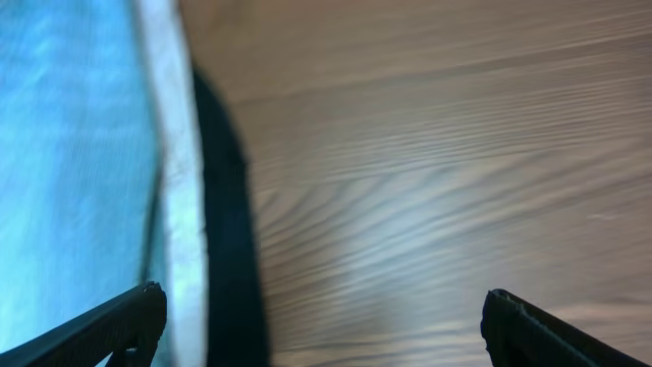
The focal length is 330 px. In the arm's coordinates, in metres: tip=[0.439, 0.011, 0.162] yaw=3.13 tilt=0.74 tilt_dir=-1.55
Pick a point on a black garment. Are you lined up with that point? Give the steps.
Black garment: pixel (238, 347)
Where the gripper would land if it went straight down: (332, 287)
Offset right in the image ~ -0.070 m
Offset up in the image ~ -0.043 m
Image right, in the arm's axes = (cos(yaw), sin(yaw)) = (cos(3.13), sin(3.13)) = (-1.000, 0.012)
Image up, in the arm's axes = (-sin(yaw), cos(yaw)) = (-0.012, -1.000)
Move = offset right * image right + offset up * image up = -0.070 * (-1.000, 0.012) + (-0.043) * (-0.012, -1.000) = (0.071, 0.042) m
Target = tip + move = (0.439, 0.011) + (0.071, 0.042) = (0.510, 0.053) m
Length of the move = sqrt(0.071**2 + 0.042**2) = 0.082 m
Lined up (within 0.02 m)? 0.082 >= 0.02, so no
